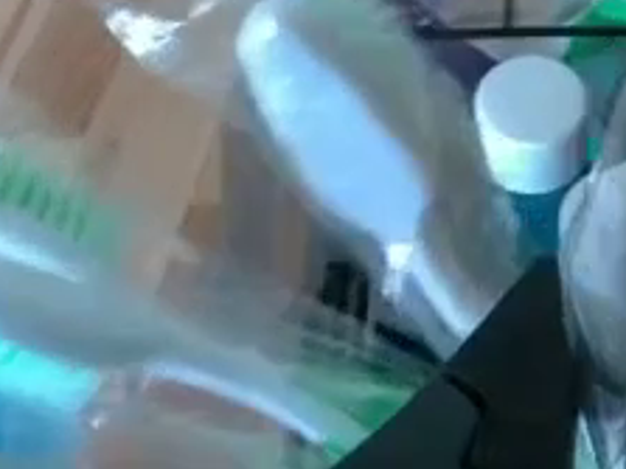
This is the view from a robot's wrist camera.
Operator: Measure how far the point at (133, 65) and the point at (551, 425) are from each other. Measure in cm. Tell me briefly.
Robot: ~29.8 cm
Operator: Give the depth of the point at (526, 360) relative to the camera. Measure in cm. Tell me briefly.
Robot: Close to 7.6 cm.
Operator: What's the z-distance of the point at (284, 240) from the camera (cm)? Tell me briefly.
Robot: Close to 29.7 cm.
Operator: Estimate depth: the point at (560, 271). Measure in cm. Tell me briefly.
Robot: It's about 9.6 cm away.
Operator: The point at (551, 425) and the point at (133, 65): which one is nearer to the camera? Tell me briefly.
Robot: the point at (551, 425)
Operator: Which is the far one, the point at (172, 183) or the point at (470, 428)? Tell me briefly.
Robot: The point at (172, 183).
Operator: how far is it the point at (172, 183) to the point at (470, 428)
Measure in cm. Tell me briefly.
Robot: Around 25.9 cm, point to point.
